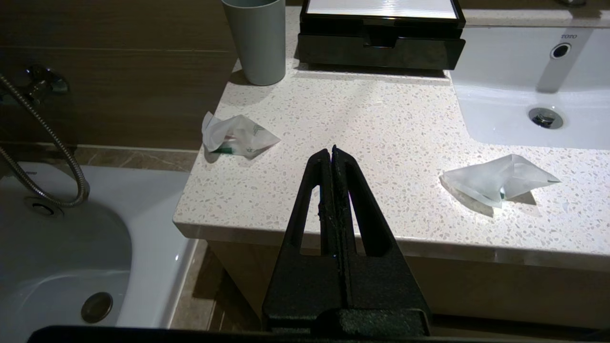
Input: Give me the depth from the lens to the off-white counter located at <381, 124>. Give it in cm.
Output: 38 cm
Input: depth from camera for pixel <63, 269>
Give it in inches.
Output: 36 in
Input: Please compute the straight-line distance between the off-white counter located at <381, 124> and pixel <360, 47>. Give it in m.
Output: 0.11 m
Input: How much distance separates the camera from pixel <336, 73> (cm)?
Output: 44 cm
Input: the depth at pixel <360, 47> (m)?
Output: 0.41 m
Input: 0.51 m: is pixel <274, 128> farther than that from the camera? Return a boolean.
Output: false
